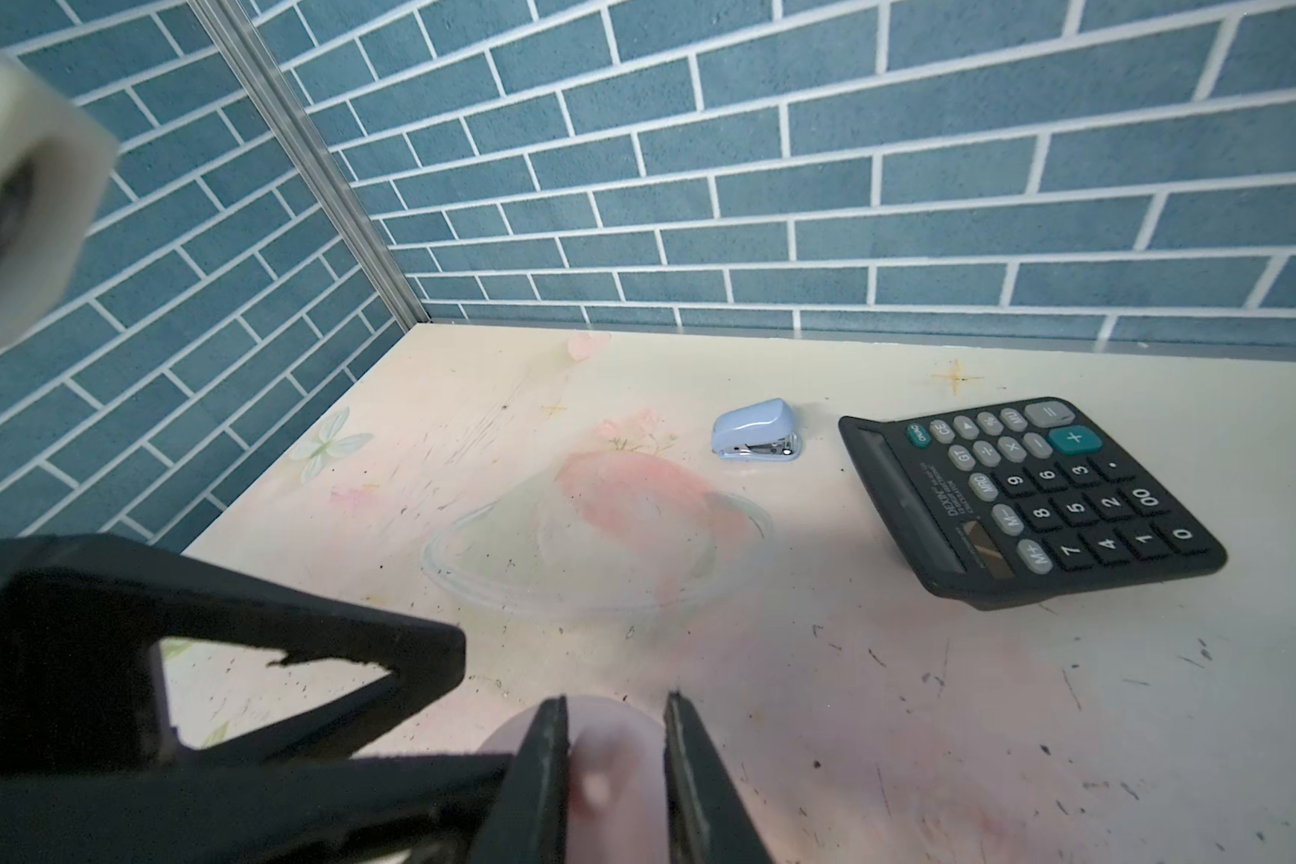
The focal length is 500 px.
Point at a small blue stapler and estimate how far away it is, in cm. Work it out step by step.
Location: (754, 433)
Endpoints: (713, 429), (796, 429)
Apparent span = 796 - 713 = 83 px
True span ~ 5.7 cm
Depth = focal length * true span / apparent span = 500 * 5.7 / 83 = 34.3 cm
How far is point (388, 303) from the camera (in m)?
0.741
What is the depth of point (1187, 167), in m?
0.284
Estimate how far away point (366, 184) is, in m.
0.641
